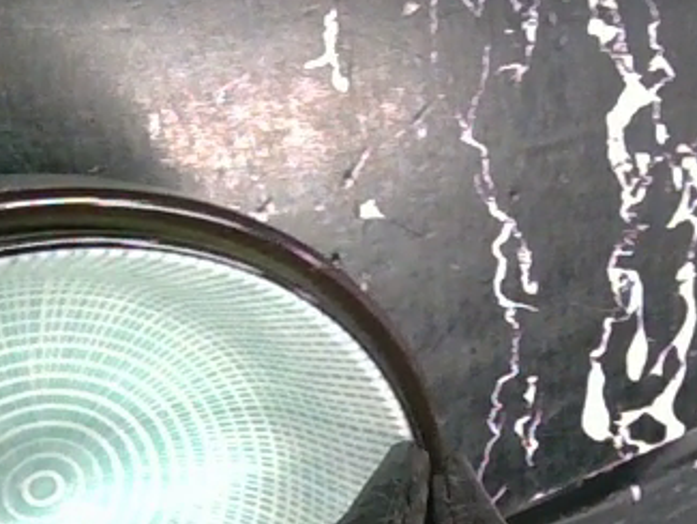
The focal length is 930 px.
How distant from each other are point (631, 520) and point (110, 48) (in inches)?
8.15

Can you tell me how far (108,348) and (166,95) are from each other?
54 millimetres

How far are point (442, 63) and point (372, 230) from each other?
0.128 feet

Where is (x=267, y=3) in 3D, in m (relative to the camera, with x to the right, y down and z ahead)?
(-0.015, -0.049, 0.184)

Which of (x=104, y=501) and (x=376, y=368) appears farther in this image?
(x=104, y=501)

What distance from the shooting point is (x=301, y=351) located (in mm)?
146

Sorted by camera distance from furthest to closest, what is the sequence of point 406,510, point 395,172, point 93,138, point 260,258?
point 395,172 > point 93,138 > point 260,258 > point 406,510

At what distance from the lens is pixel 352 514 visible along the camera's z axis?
0.361 ft

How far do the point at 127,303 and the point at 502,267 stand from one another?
108 mm

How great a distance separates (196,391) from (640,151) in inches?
5.36

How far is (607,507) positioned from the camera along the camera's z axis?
0.900 ft

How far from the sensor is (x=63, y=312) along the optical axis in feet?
0.483

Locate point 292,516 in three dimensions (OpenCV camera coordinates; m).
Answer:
(-0.010, 0.047, 0.168)

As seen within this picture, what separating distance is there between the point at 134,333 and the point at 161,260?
0.080 feet

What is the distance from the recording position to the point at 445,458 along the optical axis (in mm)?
139

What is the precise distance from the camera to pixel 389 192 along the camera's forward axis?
0.682ft

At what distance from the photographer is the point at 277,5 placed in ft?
0.608

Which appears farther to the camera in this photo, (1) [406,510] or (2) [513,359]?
(2) [513,359]

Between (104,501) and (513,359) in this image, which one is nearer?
(104,501)

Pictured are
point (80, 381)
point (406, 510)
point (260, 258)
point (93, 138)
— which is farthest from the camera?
point (93, 138)

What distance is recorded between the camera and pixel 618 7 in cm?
21.9

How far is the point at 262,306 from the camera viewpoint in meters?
0.140

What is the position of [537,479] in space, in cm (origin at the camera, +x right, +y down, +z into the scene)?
(5.4, 6.2, 25.6)
